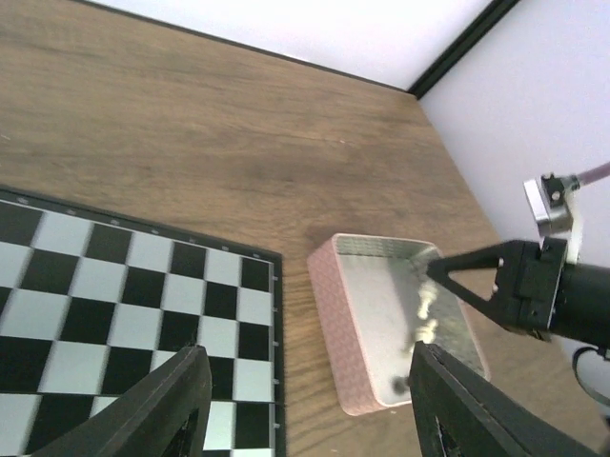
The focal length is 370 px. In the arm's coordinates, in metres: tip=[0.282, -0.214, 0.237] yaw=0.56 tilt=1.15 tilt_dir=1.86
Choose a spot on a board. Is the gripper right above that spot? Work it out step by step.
Board: at (107, 292)
Going straight down, the gripper lands at: (136, 453)
Gap right in the picture ≈ -0.050 m
Gap up in the picture ≈ 0.099 m
Picture right, in the arm's axes = (cos(yaw), sin(yaw)) = (cos(0.56), sin(0.56)) = (0.847, 0.531)
Picture up, in the arm's axes = (-sin(yaw), cos(yaw)) = (-0.531, 0.847)
Move = gap right · picture right + gap up · picture up = -0.050 · (0.847, 0.531) + 0.099 · (-0.531, 0.847) = (-0.095, 0.057) m
Target = tip + move = (0.282, -0.214) + (-0.095, 0.057) = (0.187, -0.157) m
Length of the move = √((-0.095)² + 0.057²) = 0.111 m
Lined up (within 0.02 m)? 0.111 ≥ 0.02, so no
